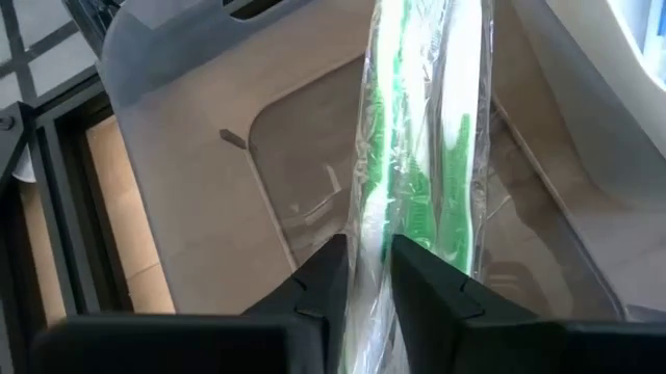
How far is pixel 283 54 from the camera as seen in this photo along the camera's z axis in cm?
18.9

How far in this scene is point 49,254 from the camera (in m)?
0.198

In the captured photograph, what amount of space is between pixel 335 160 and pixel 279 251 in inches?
2.14

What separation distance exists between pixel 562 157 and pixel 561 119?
1.8cm

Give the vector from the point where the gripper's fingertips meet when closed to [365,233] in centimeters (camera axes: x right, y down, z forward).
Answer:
(0.0, -0.5, 0.0)

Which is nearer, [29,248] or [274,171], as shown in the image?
[274,171]

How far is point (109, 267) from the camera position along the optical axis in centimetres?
18.6

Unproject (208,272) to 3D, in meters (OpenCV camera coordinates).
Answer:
(-0.067, 0.043, 0.175)

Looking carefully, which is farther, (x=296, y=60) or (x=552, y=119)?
(x=296, y=60)

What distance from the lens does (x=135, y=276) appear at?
0.607 feet

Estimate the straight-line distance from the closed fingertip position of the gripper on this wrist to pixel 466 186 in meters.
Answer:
0.040

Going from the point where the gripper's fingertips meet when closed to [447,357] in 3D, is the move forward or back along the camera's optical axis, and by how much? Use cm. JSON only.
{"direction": "back", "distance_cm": 4.7}

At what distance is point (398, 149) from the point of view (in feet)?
0.383

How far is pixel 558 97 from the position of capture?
0.156 m

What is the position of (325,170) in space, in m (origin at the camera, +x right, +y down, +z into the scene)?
(-0.006, -0.010, 0.172)

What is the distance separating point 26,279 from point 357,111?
0.214 metres

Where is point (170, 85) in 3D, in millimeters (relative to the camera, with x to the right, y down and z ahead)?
(-99, -63, 200)

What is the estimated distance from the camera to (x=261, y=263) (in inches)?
6.72

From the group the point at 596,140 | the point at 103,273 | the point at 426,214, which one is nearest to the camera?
the point at 426,214

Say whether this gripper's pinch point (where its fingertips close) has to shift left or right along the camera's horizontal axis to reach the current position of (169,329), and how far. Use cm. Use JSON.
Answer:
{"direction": "left", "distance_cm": 2.8}

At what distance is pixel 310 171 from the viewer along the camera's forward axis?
0.174m

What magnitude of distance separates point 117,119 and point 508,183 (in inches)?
8.54

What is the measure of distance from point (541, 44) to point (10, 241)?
309 millimetres

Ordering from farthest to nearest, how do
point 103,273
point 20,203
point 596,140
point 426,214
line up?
point 20,203, point 103,273, point 596,140, point 426,214

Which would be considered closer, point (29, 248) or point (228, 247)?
point (228, 247)

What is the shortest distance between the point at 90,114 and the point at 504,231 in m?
0.238

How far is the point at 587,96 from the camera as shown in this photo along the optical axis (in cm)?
15.3
